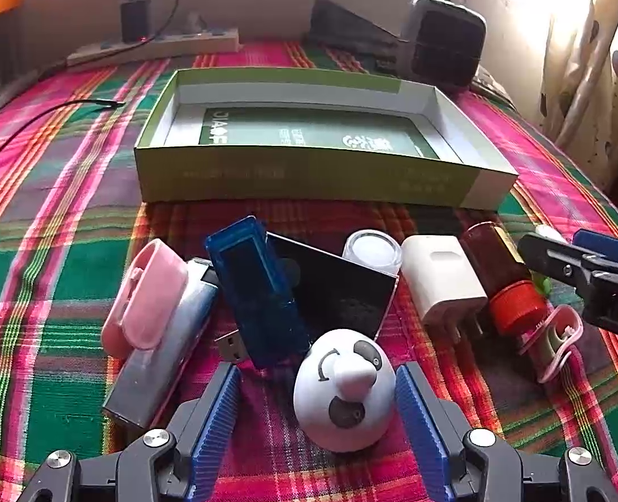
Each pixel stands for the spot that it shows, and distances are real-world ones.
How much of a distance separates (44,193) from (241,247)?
0.555 feet

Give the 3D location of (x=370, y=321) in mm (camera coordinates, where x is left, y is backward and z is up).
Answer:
(-23, -130, -27)

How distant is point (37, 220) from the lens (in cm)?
16.6

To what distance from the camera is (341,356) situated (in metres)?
0.109

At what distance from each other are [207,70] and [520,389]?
313 mm

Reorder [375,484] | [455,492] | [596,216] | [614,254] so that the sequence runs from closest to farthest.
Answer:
[455,492], [375,484], [614,254], [596,216]

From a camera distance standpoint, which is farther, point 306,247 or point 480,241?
point 480,241

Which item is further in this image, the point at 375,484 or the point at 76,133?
the point at 76,133

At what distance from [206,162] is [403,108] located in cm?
22.3

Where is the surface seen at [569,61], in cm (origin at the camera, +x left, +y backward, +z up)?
(-47.6, -44.3, 36.8)

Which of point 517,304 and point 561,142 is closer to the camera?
point 517,304

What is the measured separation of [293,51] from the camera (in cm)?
46.5

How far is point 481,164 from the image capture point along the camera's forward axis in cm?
24.5

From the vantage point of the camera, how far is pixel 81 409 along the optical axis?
10.2 centimetres

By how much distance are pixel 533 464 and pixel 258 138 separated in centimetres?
24.4

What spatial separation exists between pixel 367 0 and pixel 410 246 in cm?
54.2

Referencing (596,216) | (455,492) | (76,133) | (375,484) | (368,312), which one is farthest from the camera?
(596,216)

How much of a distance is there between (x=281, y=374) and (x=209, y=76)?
25.2 centimetres

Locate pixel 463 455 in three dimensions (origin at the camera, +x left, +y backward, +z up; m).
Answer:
(-0.036, -0.065, -0.047)

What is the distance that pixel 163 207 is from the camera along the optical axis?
0.182 meters

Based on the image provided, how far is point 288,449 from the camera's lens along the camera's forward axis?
0.350 ft

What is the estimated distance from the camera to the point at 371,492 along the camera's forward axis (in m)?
0.098

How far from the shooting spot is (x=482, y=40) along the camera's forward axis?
0.371m
